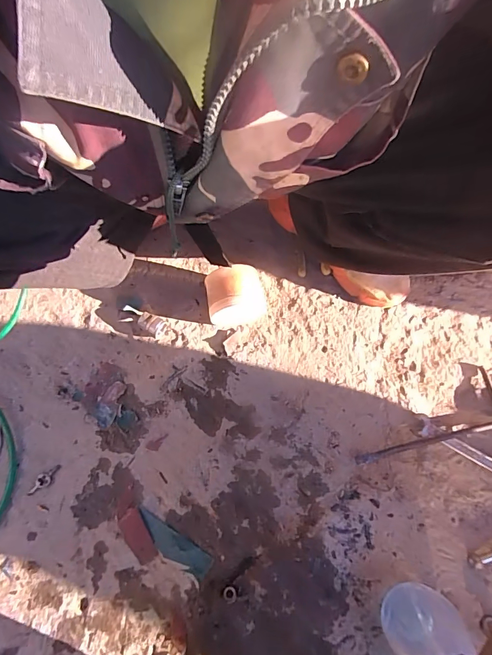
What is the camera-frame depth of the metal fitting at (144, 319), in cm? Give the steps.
Edges: (119, 310), (166, 330)
Real size parallel to the image plane ≈ 8.0 cm
Size in the image = √((166 − 119)² + (330 − 310)²) = 51 px
Focal length ≈ 380 px
Depth = focal length × real size ÷ size in the image = 380 × 8.0 ÷ 51 = 59.6 cm
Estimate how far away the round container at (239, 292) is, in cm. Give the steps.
Edges: (234, 264), (233, 327)
Real size parallel to the image plane ≈ 9.7 cm
Size in the image = √((234 − 233)² + (327 − 264)²) = 63 px
Depth = focal length × real size ÷ size in the image = 380 × 9.7 ÷ 63 = 58.5 cm
